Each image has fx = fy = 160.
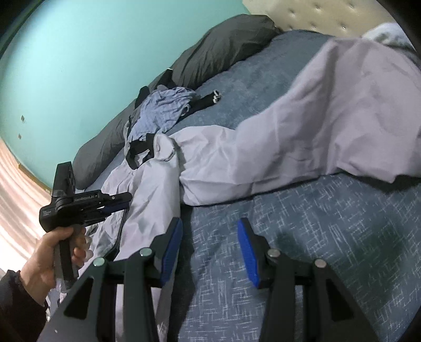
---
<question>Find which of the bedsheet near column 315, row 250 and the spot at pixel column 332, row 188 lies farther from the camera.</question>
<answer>The spot at pixel column 332, row 188.</answer>
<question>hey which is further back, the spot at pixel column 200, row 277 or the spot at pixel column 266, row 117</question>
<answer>The spot at pixel column 200, row 277.</answer>
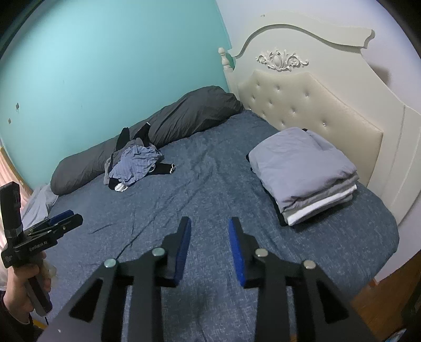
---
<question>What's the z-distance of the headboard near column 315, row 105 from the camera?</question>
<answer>Roughly 49 centimetres.</answer>
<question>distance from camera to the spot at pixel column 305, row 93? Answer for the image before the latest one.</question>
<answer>Roughly 12 centimetres.</answer>
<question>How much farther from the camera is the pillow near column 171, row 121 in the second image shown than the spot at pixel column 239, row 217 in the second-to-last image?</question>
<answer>86 centimetres.</answer>
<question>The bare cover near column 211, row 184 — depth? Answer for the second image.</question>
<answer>Roughly 69 centimetres.</answer>
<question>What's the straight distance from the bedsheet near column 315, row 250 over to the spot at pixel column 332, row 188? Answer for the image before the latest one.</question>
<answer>Roughly 7 centimetres.</answer>
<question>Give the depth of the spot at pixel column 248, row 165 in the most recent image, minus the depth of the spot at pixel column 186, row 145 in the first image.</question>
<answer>36 centimetres.</answer>
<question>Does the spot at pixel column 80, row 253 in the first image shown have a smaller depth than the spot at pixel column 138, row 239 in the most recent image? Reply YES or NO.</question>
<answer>YES.</answer>
